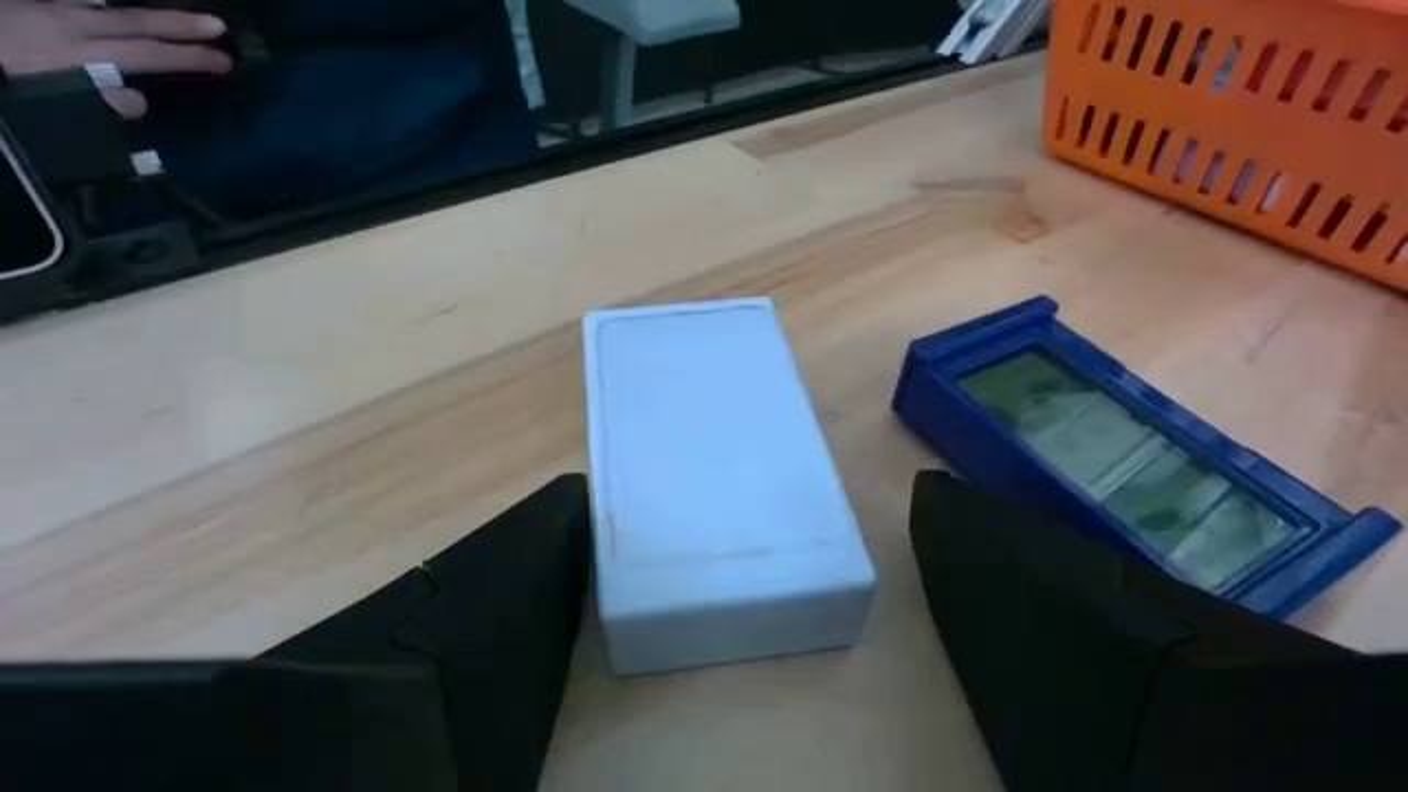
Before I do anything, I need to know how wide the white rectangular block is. Approximately 3.3 centimetres.
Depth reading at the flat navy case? 10.8 centimetres.
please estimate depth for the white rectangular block Looks like 9.7 centimetres.
